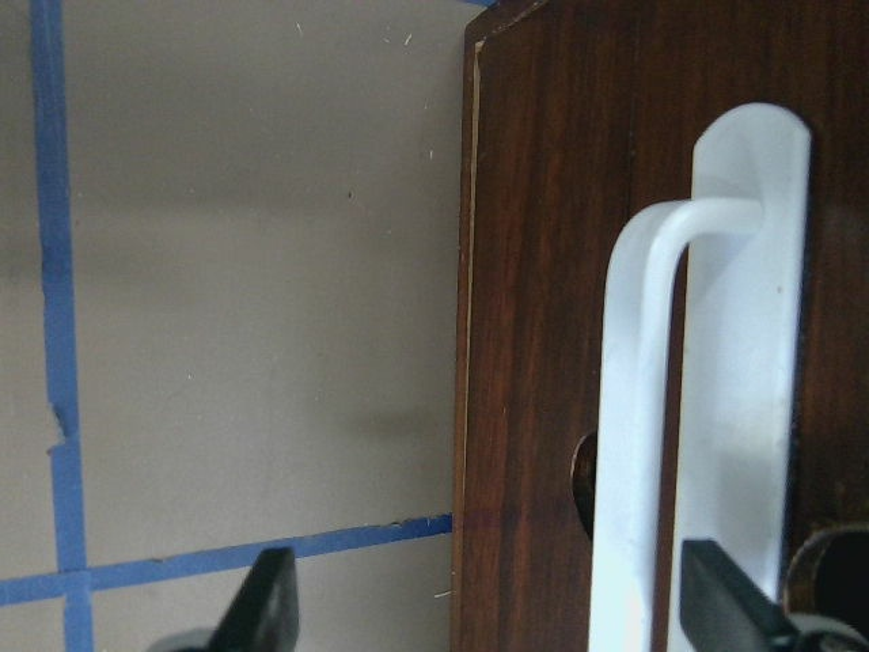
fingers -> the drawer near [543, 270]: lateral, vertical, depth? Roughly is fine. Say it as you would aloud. Twenty-six millimetres right / seventy-two millimetres up / seventy-two millimetres forward.
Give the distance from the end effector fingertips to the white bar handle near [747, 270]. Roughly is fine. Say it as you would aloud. Ninety-three millimetres.
